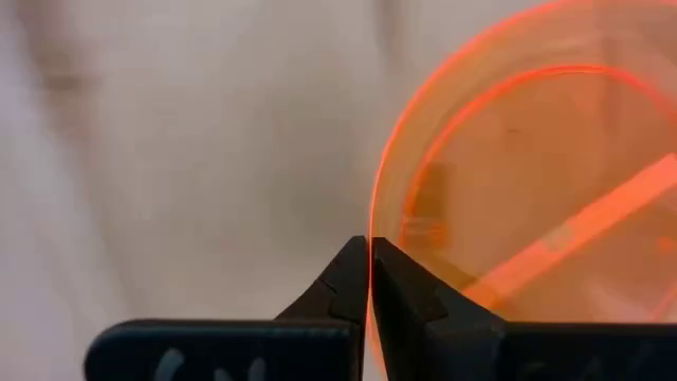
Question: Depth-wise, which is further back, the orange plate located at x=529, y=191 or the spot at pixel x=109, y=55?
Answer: the orange plate located at x=529, y=191

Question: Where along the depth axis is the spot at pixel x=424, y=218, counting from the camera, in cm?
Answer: 12.0 cm

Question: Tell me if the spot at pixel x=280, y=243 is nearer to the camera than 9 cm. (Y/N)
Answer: N

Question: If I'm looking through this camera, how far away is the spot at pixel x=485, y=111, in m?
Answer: 0.116 m

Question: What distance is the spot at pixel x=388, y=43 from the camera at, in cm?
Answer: 10.7 cm

